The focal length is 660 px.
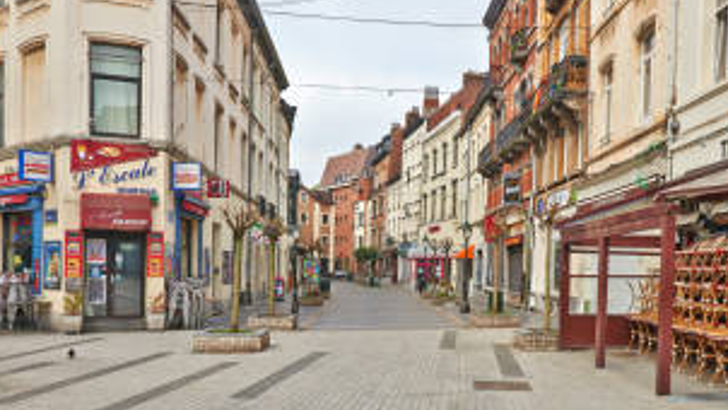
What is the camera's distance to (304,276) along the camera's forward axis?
139ft

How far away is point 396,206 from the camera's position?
210 feet

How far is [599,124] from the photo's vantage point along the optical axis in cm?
1885

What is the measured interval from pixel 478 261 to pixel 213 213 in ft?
64.1

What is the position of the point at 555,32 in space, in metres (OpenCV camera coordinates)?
(7.16, -6.37, 24.11)

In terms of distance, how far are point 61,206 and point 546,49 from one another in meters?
17.7

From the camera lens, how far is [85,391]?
892 centimetres

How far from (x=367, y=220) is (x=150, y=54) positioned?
203 ft

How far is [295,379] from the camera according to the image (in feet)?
32.1

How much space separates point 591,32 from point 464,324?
382 inches

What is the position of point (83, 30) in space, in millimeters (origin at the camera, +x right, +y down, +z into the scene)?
(-6897, -4316, 17261)

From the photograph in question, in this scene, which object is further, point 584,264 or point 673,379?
point 584,264

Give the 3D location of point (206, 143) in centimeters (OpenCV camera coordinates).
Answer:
(-512, -200, 2241)

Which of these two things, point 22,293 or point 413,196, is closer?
point 22,293

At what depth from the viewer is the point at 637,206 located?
9449 millimetres

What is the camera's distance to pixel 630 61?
16.2 m

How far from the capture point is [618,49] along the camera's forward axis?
17.0m

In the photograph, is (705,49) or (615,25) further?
(615,25)

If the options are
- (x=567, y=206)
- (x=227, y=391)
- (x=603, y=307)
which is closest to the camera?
(x=227, y=391)

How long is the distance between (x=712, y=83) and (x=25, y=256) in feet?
55.5

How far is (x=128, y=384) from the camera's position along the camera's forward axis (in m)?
9.47

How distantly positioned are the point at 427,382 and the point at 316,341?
6025mm

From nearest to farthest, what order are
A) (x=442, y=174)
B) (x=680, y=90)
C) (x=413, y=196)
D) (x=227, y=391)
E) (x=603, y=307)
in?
(x=227, y=391), (x=603, y=307), (x=680, y=90), (x=442, y=174), (x=413, y=196)
